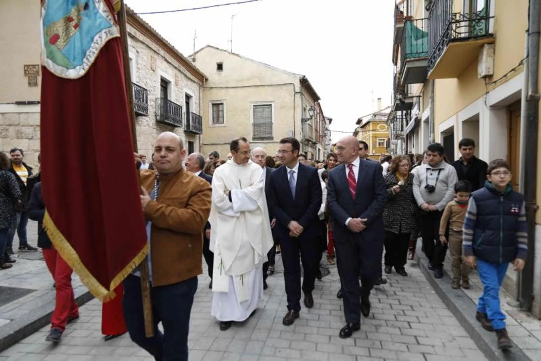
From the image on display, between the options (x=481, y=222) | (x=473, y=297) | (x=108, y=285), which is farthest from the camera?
(x=473, y=297)

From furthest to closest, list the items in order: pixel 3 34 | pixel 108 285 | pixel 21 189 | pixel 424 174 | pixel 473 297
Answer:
pixel 3 34 > pixel 21 189 > pixel 424 174 > pixel 473 297 > pixel 108 285

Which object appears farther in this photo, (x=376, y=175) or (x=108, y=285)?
(x=376, y=175)

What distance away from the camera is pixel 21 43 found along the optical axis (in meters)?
11.5

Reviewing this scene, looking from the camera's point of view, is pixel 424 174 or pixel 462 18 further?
pixel 462 18

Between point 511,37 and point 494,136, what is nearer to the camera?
point 511,37

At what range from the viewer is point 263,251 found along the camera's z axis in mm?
4230

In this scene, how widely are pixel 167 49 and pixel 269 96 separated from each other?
9.27 meters

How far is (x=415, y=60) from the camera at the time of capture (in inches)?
365

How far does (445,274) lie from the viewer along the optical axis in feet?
17.7

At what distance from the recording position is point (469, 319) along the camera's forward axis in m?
3.79

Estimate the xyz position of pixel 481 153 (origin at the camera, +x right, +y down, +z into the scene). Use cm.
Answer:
(366, -47, 624)

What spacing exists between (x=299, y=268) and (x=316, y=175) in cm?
109

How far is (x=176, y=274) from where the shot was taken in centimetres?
231

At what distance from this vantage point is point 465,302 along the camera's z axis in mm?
4301

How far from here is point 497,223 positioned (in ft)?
11.2

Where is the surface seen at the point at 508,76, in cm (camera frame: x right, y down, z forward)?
(319, -140, 484)

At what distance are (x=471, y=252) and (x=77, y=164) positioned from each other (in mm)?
3476

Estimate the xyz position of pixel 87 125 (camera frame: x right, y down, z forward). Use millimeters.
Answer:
(-1026, -309, 2027)

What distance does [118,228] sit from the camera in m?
2.01

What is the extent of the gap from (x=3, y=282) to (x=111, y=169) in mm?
4613

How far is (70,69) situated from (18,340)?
319 cm

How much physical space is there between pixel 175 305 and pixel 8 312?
3.08 metres
